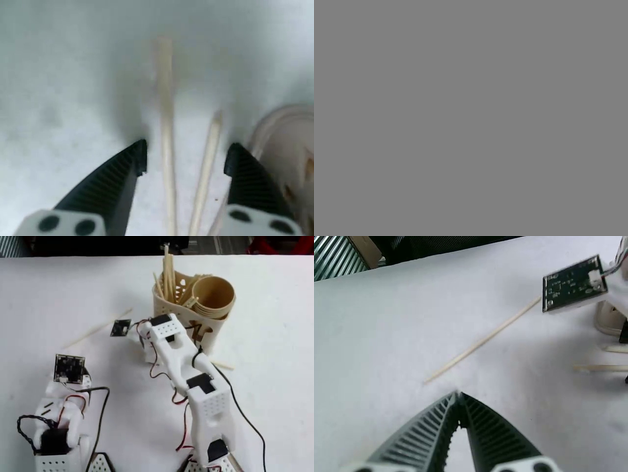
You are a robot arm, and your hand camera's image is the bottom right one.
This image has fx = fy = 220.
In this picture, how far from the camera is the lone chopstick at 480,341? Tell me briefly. The lone chopstick at 480,341 lies at roughly 27.7 centimeters from the camera.
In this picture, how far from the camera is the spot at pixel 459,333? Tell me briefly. The spot at pixel 459,333 lies at roughly 29.2 centimeters from the camera.
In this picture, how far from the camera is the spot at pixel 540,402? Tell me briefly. The spot at pixel 540,402 lies at roughly 21.6 centimeters from the camera.
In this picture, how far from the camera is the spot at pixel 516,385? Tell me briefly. The spot at pixel 516,385 lies at roughly 23.2 centimeters from the camera.
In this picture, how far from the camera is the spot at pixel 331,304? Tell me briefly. The spot at pixel 331,304 lies at roughly 39.1 centimeters from the camera.
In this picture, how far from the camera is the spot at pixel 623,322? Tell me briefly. The spot at pixel 623,322 lies at roughly 22.7 centimeters from the camera.
